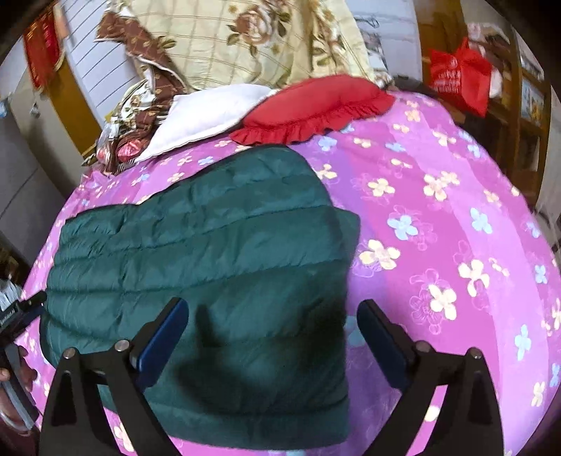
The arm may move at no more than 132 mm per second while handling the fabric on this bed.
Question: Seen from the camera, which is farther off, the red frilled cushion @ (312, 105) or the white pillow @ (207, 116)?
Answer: The white pillow.

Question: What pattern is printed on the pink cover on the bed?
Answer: It has a pattern of small flowers in cream, pale blue and purple.

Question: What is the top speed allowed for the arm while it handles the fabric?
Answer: 132 mm per second

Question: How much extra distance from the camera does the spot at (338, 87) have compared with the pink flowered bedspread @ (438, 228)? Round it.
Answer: Approx. 20 cm.

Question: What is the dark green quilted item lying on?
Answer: It is lying on the pink bed cover.

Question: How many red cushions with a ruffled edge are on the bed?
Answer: Just one

